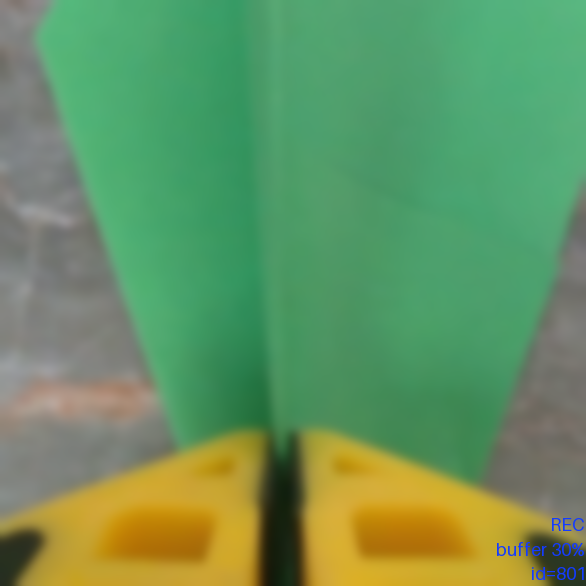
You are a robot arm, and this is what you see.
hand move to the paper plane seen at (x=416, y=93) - 0.021 meters to the right / 0.041 meters up / 0.038 meters forward
